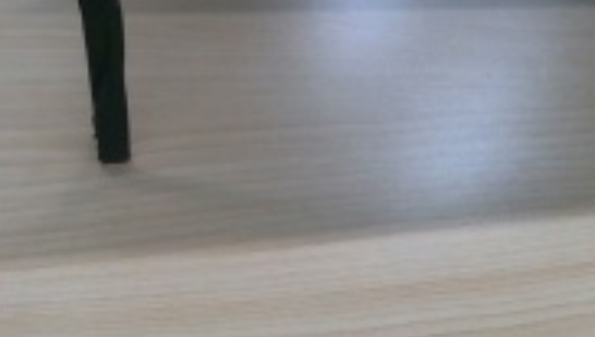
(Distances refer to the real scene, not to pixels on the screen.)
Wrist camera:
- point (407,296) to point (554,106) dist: 14.2 cm.
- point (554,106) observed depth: 30.1 cm.
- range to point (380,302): 19.4 cm.
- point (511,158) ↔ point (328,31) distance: 11.7 cm.
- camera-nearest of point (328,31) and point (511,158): Point (511,158).
